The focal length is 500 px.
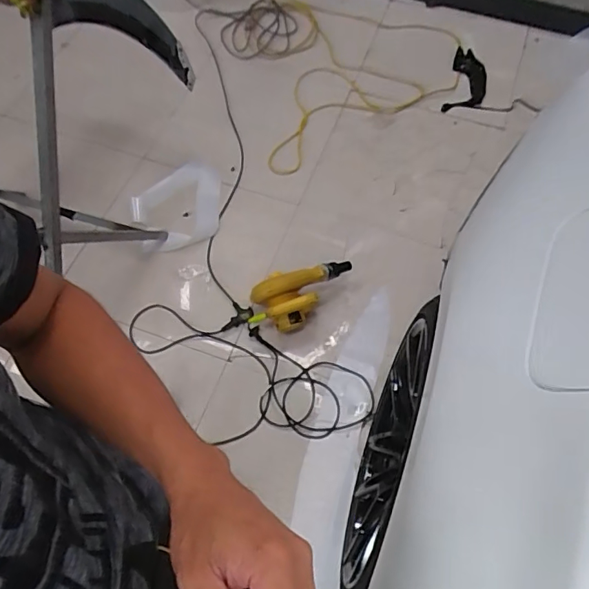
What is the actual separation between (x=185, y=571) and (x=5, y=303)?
19.8 cm

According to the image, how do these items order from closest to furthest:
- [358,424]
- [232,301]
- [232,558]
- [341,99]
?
[232,558]
[358,424]
[232,301]
[341,99]

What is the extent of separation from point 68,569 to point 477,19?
2.86 m

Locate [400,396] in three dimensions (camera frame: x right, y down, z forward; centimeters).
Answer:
(26.5, 25.5, 125.3)

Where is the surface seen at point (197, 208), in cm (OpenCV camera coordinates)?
(-34.4, -30.2, 176.6)

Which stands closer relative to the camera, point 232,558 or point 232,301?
point 232,558

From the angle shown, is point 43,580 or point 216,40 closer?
point 43,580

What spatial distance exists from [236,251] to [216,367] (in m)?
0.41

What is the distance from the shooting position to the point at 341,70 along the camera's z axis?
211.3 cm

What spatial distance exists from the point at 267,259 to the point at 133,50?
0.89 metres

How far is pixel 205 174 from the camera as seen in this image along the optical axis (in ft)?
5.99

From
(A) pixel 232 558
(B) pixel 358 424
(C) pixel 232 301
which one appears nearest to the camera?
(A) pixel 232 558

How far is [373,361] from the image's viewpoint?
4.947 ft

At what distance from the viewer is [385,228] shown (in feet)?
6.13

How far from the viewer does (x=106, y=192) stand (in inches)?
76.35

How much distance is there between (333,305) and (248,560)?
4.417 ft

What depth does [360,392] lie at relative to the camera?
1.47 meters

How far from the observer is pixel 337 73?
82.84 inches

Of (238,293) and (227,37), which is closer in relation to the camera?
(238,293)

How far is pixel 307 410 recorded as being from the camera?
1435 mm

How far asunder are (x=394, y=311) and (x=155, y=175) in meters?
1.02

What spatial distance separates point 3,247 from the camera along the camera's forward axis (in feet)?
1.02

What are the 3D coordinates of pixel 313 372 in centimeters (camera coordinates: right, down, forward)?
(5.7, 23.4, 150.1)
